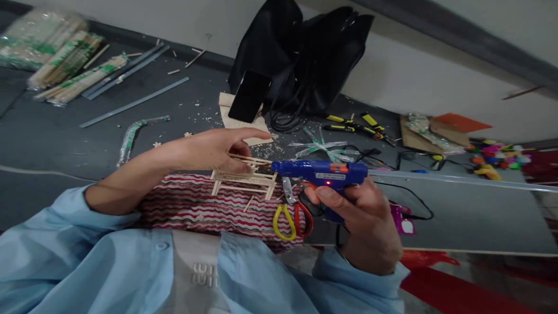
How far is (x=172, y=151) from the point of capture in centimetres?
13.5

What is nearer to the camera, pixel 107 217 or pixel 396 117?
pixel 107 217

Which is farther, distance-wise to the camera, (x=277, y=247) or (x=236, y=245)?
(x=277, y=247)

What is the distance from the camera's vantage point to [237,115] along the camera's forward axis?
38.6cm

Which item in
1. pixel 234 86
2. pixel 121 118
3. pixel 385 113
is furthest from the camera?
pixel 385 113

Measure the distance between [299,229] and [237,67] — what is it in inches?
21.12

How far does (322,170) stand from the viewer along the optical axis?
189 millimetres

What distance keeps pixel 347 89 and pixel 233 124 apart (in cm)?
46.8

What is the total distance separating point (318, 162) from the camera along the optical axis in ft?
0.63

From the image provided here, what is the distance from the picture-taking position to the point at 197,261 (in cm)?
16.1

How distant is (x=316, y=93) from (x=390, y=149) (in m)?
0.40

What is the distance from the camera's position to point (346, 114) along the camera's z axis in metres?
0.62

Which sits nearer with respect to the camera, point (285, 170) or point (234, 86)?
point (285, 170)

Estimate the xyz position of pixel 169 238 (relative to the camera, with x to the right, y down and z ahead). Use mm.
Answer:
(-146, 148, 169)

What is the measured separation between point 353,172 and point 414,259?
0.96 meters

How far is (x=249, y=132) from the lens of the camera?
0.636 ft

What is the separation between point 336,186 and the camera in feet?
0.64

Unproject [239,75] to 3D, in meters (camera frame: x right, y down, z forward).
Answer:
(-0.101, -0.269, 0.367)

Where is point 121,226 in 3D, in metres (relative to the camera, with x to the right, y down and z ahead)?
(-0.230, 0.138, 0.166)

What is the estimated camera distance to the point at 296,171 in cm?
19.7

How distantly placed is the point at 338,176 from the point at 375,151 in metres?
0.47

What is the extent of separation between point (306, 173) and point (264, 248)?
18.3 cm

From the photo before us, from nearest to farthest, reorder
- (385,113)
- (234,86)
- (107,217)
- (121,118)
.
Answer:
(107,217)
(121,118)
(234,86)
(385,113)
